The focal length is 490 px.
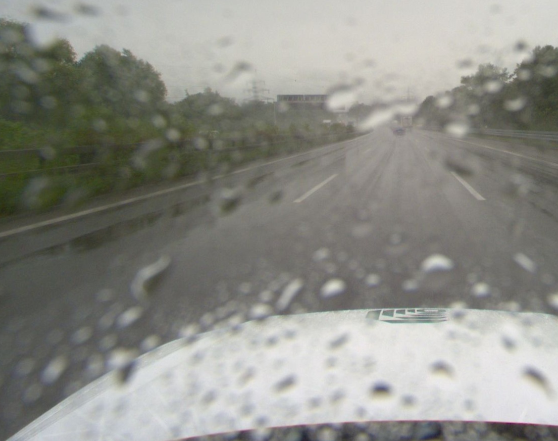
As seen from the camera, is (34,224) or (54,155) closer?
(34,224)

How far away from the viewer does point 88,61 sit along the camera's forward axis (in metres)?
70.9

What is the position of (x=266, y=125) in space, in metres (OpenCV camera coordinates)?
(-0.54, -5.35, 27.73)

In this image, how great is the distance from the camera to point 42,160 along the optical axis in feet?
39.1

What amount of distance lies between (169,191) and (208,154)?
569 cm

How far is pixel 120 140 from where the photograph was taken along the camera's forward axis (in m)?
14.1

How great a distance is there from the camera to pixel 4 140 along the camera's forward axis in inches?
517

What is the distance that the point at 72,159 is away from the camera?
13731 millimetres

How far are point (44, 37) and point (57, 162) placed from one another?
49.7 meters

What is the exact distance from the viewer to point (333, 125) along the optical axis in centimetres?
5728

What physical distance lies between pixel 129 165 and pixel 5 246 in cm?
448

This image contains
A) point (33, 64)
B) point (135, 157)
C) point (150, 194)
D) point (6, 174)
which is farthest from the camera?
point (33, 64)

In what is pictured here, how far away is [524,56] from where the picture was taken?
221 ft

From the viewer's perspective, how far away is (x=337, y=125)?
2243 inches

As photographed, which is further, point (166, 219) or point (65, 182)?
point (166, 219)

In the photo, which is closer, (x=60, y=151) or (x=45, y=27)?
(x=60, y=151)

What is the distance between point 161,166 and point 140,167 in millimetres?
1047

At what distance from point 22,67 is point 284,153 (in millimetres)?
35602

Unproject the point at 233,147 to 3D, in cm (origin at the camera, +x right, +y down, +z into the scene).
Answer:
(-193, -348, 2377)

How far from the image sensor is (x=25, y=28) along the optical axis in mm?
56455

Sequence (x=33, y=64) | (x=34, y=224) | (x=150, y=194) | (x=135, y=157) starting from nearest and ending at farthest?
1. (x=34, y=224)
2. (x=150, y=194)
3. (x=135, y=157)
4. (x=33, y=64)

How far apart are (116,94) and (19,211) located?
61745 millimetres

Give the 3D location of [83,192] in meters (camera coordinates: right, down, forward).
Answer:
(-4.11, -0.78, 12.32)
